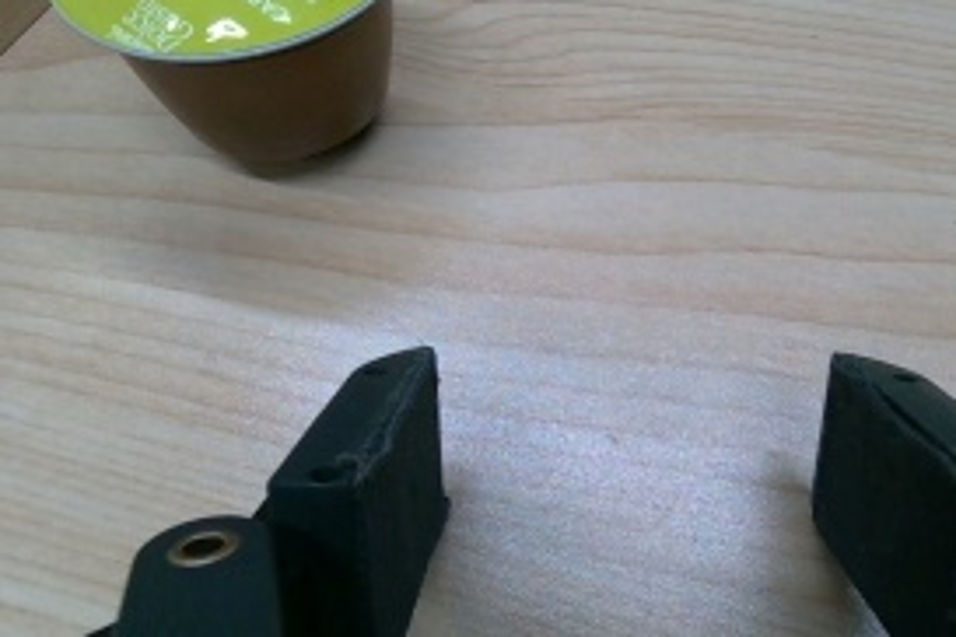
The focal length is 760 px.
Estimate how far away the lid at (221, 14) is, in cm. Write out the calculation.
True span ≈ 4.0 cm
Edges: (64, 14), (355, 14)
Apparent span = 355 − 64 = 291 px
Distance from the camera = focal length × true span / apparent span = 760 × 4.0 / 291 = 10.4 cm
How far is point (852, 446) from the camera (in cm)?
8.6
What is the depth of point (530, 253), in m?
0.13
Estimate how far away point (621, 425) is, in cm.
11.4
